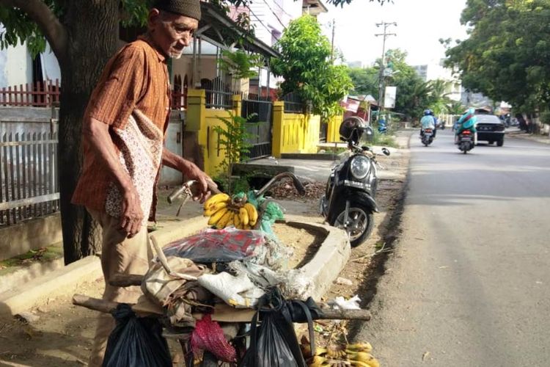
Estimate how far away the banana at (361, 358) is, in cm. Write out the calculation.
Endpoints: (348, 354), (377, 360)
Physical size ≈ 12.5 cm
Apparent size = √((377 - 348)² + (360 - 354)²) = 30 px
Focal length ≈ 530 px
Distance = focal length · physical size / apparent size = 530 · 12.5 / 30 = 220.8 cm
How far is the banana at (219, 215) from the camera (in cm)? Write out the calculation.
Endpoints: (208, 219), (228, 211)
Physical size ≈ 14.1 cm
Apparent size = √((228 - 208)² + (219 - 211)²) = 22 px
Distance = focal length · physical size / apparent size = 530 · 14.1 / 22 = 339.7 cm
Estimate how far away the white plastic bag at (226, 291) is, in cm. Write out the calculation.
Endpoints: (204, 273), (252, 308)
Physical size ≈ 22.1 cm
Apparent size = √((252 - 204)² + (308 - 273)²) = 59 px
Distance = focal length · physical size / apparent size = 530 · 22.1 / 59 = 198.5 cm
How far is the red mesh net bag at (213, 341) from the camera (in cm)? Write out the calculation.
Endpoints: (203, 315), (235, 361)
Physical size ≈ 20.9 cm
Apparent size = √((235 - 203)² + (361 - 315)²) = 56 px
Distance = focal length · physical size / apparent size = 530 · 20.9 / 56 = 197.8 cm
